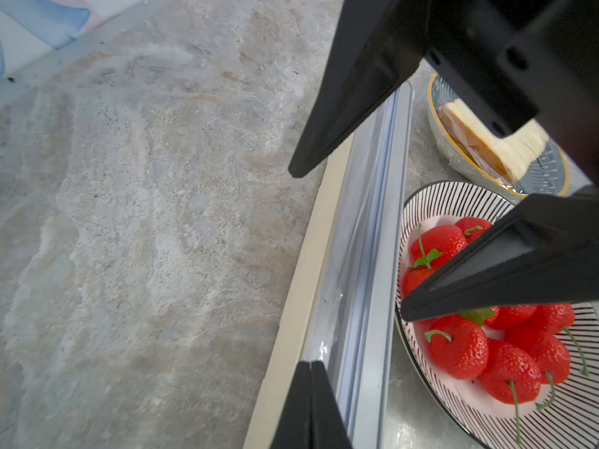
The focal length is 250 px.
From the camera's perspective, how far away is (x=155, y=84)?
24.3 centimetres

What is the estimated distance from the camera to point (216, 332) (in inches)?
6.62

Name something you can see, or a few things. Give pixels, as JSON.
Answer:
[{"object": "long box", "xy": [303, 280]}]

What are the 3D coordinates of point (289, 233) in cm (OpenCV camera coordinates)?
(-0.8, 0.7, 21.2)

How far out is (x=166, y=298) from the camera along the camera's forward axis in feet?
0.556

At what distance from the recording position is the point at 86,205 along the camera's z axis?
183 mm

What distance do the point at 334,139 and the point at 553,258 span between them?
0.276 feet

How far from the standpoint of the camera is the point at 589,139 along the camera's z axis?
6.2cm

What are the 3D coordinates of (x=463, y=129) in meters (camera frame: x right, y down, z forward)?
(0.187, -0.101, 0.278)

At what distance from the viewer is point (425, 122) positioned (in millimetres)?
332

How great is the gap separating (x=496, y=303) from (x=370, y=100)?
8.9cm

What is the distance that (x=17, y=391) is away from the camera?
0.135m

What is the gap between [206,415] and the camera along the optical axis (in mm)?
149

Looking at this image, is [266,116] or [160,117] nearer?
[160,117]

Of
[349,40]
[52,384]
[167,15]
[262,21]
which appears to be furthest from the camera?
[262,21]

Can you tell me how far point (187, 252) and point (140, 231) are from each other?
0.114 ft

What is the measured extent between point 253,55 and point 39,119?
20.4cm

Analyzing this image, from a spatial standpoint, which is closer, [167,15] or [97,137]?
[97,137]
